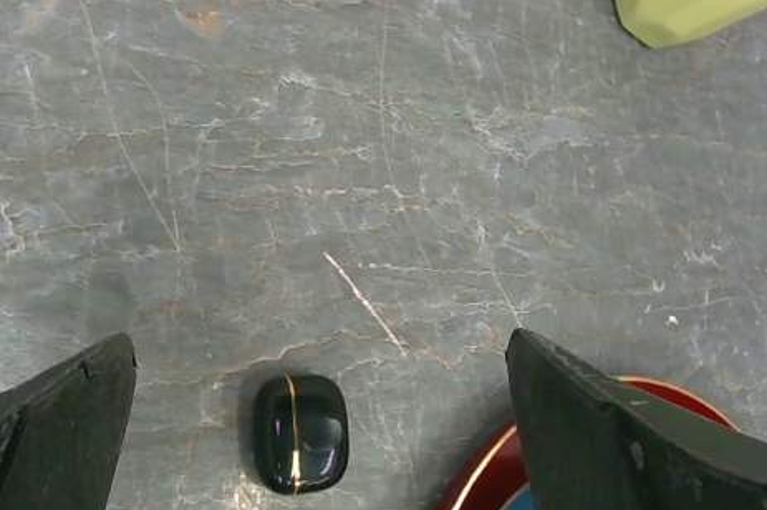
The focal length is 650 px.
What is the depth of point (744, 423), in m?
0.444
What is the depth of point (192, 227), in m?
0.309
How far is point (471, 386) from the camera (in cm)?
35.7
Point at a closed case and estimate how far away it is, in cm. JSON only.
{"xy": [302, 433], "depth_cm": 28.7}
